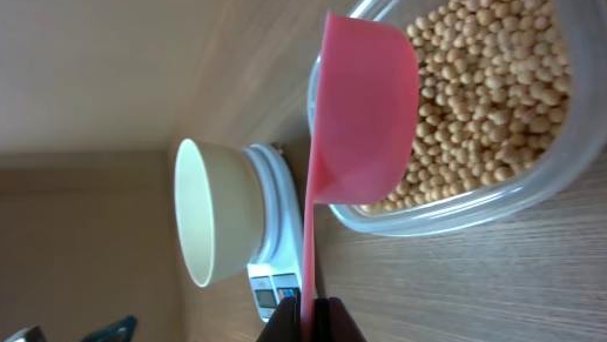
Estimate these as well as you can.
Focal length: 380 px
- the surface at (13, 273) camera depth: 0.98 metres.
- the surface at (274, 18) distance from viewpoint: 0.45 metres.
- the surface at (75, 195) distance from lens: 1.07 metres.
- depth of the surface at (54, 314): 1.00 metres.
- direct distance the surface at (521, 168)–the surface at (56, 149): 1.15 metres.
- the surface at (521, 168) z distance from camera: 0.16 metres.
